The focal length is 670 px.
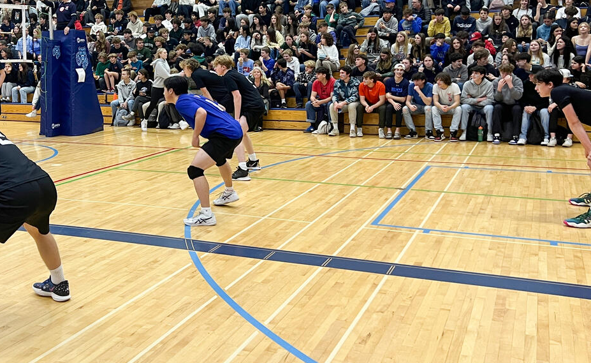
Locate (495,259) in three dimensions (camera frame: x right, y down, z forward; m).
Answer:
(1.56, 0.61, 5.32)

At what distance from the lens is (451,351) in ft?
12.2

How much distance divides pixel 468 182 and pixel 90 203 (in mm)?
4594

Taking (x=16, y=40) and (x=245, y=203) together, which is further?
(x=16, y=40)

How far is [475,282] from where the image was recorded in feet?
15.7

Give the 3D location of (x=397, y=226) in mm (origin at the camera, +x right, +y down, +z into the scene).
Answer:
(949, 422, 6297)

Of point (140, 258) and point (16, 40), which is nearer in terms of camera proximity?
point (140, 258)

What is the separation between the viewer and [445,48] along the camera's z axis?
1406cm

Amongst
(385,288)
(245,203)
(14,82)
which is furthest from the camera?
(14,82)

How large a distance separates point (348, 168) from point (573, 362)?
602cm

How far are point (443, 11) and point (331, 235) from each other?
34.6ft

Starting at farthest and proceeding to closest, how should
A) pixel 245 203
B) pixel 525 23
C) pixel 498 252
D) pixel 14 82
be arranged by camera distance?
pixel 14 82
pixel 525 23
pixel 245 203
pixel 498 252

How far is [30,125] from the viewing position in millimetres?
15125

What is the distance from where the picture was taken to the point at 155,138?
12883 millimetres

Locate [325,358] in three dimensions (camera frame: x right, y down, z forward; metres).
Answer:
(0.16, 0.95, 3.59)

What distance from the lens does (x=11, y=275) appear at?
485 centimetres

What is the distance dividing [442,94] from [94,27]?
11.3 metres

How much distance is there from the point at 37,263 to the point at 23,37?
12092 mm

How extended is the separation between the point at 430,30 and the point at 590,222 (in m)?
9.89

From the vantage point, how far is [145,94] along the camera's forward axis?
15.0 m

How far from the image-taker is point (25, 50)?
16.2m

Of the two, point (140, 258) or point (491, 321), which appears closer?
point (491, 321)

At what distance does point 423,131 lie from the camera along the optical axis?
1325 cm
